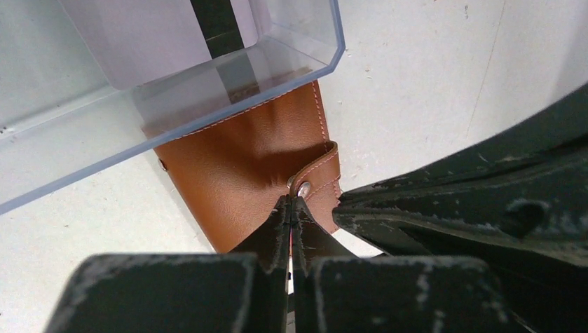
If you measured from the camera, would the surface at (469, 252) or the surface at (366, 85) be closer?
the surface at (469, 252)
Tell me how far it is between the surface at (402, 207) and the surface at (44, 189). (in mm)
140 millimeters
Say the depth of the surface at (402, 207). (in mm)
95 millimeters
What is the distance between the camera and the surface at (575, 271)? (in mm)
72 millimeters
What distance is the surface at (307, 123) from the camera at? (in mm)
148 millimeters
